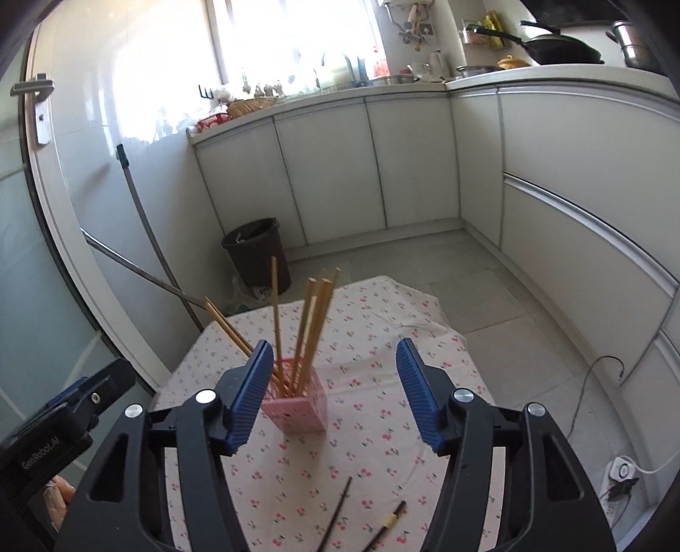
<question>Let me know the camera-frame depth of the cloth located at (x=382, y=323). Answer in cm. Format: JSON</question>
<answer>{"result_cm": 48.8}</answer>
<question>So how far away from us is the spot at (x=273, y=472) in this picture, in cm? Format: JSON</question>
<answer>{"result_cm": 28.6}</answer>
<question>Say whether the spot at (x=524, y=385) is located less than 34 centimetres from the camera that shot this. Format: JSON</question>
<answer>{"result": false}</answer>
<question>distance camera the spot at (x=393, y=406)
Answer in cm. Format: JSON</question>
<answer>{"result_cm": 34.6}</answer>
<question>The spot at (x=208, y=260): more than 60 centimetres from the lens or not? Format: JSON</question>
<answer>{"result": true}</answer>
